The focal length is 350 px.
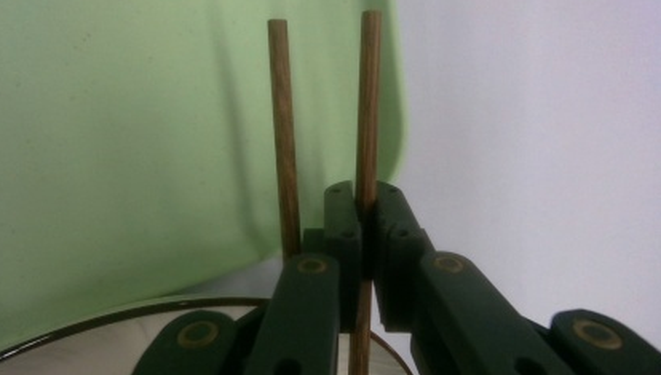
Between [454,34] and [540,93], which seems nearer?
[454,34]

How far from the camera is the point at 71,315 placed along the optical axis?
0.291 feet

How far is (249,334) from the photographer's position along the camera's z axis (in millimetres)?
62

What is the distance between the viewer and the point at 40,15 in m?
0.091

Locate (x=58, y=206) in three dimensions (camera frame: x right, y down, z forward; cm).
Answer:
(-8.2, 0.6, 10.3)

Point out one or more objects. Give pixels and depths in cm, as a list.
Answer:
- light green tray (152, 115): 10.8 cm

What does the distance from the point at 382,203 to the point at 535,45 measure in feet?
0.409

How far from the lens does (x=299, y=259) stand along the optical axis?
74 millimetres

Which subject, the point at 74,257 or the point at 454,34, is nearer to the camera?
the point at 74,257

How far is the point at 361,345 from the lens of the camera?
9.5 cm

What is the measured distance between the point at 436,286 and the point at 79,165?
0.346ft

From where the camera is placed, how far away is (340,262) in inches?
3.08

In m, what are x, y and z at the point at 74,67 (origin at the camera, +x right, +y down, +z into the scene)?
(-0.073, -0.034, 0.097)

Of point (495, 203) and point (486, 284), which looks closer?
point (486, 284)

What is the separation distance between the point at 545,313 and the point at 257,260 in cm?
18.6

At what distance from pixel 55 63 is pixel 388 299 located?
109 millimetres

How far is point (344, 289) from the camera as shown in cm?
8.0

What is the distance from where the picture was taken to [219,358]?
0.051 metres
